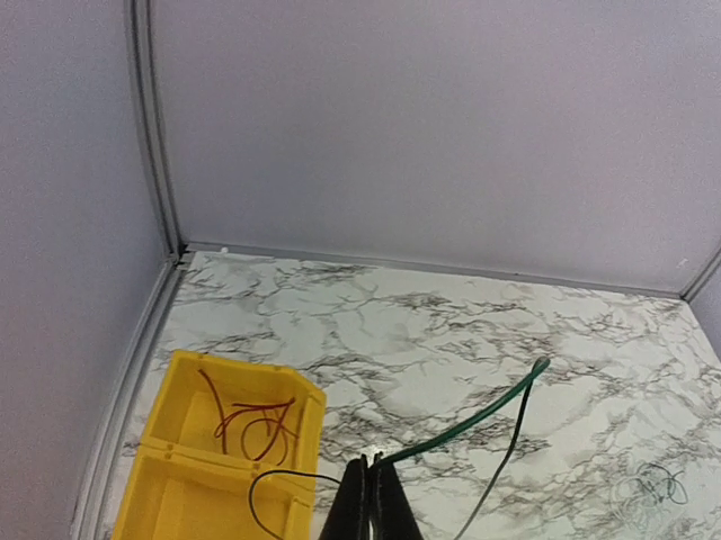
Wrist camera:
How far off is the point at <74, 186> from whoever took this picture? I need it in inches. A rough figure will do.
14
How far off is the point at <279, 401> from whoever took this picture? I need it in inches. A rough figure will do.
17
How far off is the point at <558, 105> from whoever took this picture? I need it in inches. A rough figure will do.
19
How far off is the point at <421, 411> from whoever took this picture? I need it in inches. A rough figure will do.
18
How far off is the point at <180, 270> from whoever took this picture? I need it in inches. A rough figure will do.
23
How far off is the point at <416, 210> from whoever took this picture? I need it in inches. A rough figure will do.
24
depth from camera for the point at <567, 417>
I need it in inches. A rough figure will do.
19
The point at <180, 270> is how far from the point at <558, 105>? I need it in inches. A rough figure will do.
26
